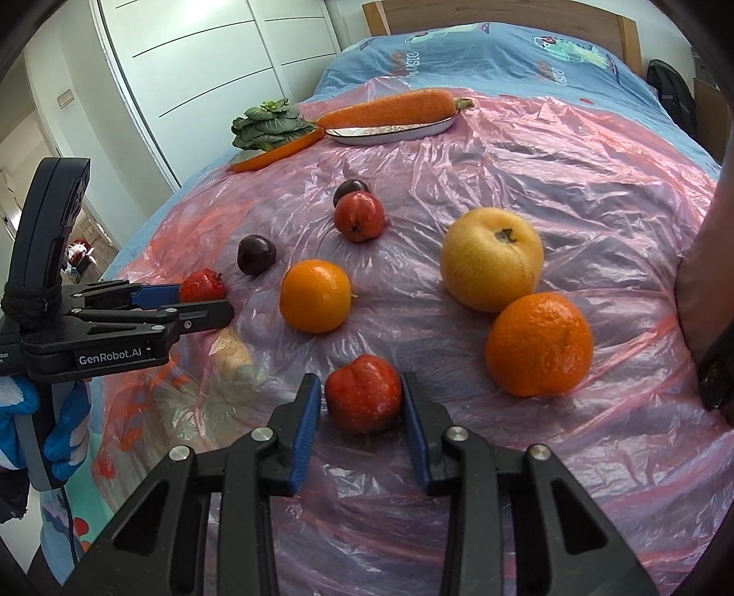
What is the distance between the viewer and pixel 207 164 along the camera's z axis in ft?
2.838

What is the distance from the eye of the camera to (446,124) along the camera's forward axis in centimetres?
27.6

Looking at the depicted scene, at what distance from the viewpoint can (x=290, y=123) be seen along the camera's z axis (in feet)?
1.202

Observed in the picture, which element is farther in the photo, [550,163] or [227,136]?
[227,136]

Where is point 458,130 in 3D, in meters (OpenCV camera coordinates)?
(0.111, -0.197, 0.254)

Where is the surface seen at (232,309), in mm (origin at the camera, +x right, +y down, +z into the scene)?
(-82, 1, 171)

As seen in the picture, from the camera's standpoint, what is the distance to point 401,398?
10.2 cm

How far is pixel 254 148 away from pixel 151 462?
43.4cm

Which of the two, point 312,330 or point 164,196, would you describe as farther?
point 164,196

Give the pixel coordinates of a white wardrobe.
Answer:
(207, 69)

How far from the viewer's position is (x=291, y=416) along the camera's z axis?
8.7cm

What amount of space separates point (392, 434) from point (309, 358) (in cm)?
5.6

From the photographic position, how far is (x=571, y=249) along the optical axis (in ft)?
0.401

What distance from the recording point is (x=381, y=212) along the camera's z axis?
17.0cm

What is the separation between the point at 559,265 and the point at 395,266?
0.092 meters

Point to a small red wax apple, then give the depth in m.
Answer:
(363, 393), 0.098 m

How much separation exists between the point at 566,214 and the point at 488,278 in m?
0.094

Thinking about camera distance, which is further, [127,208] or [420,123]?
[127,208]

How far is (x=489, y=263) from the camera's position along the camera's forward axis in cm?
10.7
